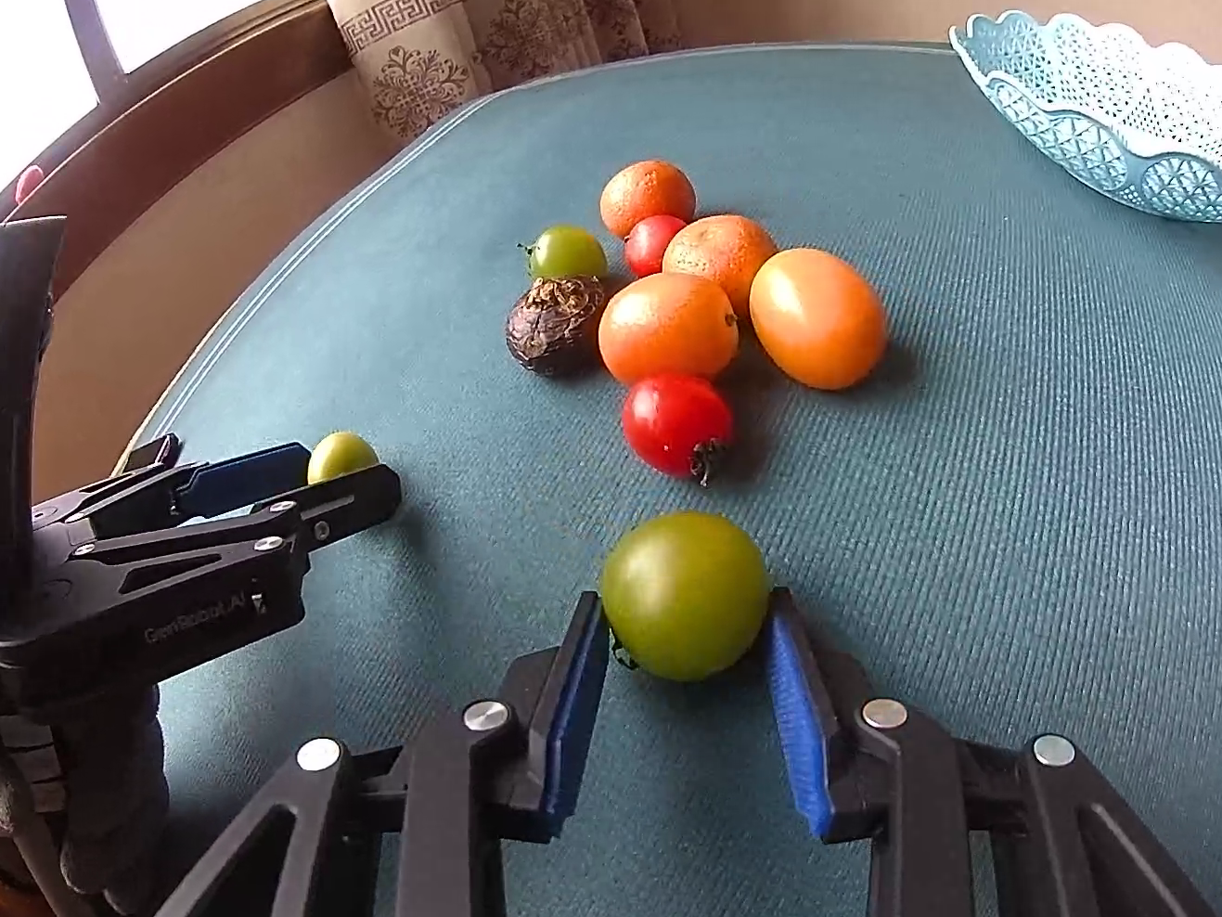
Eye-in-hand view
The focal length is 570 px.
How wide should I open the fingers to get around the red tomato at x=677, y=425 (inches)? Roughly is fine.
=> 1 inch, roughly.
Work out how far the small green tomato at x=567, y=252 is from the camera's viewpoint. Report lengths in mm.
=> Estimated at 204 millimetres.
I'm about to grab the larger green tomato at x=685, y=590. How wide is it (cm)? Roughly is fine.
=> Roughly 3 centimetres.
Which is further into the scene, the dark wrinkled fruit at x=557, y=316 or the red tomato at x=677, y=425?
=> The dark wrinkled fruit sits farther back.
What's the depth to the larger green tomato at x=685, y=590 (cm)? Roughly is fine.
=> Its depth is about 10 centimetres.
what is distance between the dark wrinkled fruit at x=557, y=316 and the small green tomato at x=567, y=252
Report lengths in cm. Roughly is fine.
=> Around 4 centimetres, point to point.
